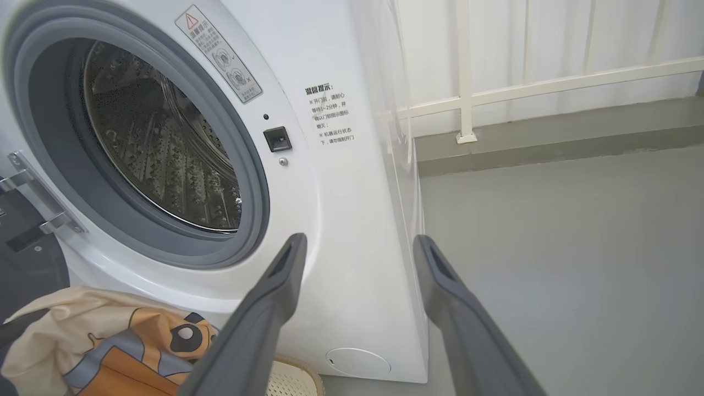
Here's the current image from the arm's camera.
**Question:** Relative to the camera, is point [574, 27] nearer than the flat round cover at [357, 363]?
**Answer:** No

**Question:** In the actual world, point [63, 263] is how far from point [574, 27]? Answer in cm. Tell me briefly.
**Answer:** The real-world distance between point [63, 263] and point [574, 27] is approximately 125.0 cm.

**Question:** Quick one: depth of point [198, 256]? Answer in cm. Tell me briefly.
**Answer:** Point [198, 256] sits 37.2 cm from the camera.

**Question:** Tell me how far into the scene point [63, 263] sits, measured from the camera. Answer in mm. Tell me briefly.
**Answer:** Point [63, 263] is at a depth of 375 mm.

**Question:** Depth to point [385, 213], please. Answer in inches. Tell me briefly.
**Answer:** From the lens, point [385, 213] is about 9.5 in away.

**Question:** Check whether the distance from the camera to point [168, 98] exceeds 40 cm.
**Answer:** Yes

